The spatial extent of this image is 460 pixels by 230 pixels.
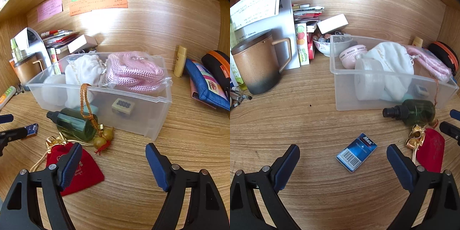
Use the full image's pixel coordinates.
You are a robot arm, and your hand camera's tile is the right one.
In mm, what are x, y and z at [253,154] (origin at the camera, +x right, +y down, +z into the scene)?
(-131, 56, 112)

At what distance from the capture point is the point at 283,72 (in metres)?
0.225

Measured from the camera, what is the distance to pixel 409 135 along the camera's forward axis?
152 mm

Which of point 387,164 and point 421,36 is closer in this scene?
point 387,164

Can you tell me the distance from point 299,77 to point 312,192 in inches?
8.28

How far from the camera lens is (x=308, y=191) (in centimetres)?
9.9

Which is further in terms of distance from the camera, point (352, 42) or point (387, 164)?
point (352, 42)

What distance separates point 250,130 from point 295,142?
9.1 centimetres

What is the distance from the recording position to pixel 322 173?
0.114 metres

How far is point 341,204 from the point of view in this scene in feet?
0.308

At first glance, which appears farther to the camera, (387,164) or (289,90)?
(289,90)

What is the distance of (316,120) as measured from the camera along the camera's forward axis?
156mm

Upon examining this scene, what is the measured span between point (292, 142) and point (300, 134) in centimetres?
1.5

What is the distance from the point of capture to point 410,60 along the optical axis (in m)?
0.160

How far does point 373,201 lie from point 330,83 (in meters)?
0.206

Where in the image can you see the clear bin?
[380,106]

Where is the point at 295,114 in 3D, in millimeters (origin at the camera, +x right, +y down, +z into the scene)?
(-76, -1, 159)

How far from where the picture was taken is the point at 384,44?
0.159 m

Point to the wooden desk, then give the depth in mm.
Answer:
(315, 124), 152 mm
